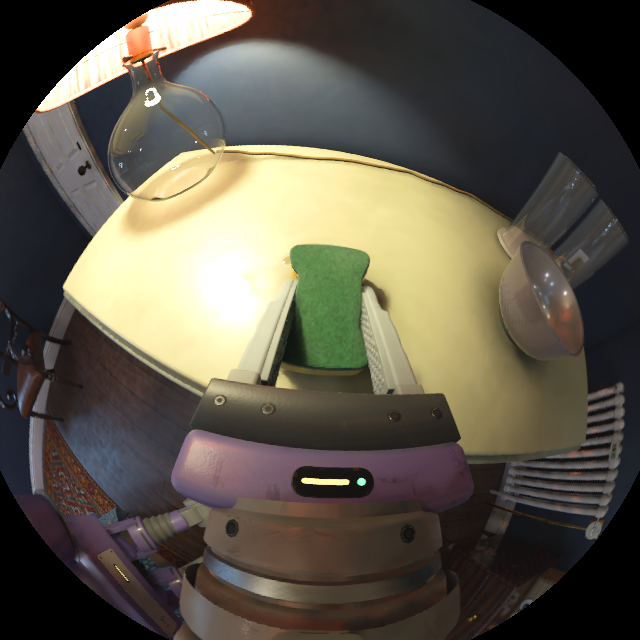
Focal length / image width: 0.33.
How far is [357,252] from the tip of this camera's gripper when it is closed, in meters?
0.040

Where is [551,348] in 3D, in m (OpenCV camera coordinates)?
(0.202, 0.025, 0.105)

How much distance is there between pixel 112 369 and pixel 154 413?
48.4 cm

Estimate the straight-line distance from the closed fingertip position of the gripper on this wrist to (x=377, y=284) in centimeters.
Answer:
5.2

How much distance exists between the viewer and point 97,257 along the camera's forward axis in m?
0.200

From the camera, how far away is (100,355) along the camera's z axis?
0.893 metres

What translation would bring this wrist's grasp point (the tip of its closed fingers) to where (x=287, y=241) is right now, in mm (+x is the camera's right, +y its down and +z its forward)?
(-40, -58, 39)

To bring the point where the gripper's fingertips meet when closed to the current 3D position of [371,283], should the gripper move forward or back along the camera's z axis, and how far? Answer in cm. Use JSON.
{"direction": "forward", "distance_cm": 2.2}

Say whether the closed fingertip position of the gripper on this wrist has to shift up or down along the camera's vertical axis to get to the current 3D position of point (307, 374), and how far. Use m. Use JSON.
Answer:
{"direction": "down", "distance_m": 0.062}

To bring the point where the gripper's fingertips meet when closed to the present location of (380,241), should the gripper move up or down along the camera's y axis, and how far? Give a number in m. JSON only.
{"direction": "up", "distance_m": 0.062}

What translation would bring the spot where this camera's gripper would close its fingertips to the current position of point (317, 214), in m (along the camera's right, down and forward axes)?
(-0.009, -0.099, 0.058)

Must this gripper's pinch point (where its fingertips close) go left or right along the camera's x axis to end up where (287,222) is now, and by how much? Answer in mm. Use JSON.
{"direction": "left", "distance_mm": 43}

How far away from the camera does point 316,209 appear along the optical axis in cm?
22.9

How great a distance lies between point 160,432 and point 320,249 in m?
1.212

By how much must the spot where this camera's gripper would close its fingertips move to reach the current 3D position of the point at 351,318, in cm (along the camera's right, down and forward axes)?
(1.4, 2.1, -2.8)

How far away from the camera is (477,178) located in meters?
0.271

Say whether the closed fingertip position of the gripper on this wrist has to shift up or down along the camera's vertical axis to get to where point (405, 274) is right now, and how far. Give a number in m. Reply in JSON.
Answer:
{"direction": "up", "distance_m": 0.023}

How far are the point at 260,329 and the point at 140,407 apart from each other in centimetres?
128.8

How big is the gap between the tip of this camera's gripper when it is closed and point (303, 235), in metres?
0.082

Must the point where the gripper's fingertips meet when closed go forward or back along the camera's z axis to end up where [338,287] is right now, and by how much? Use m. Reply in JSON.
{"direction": "back", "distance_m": 0.020}
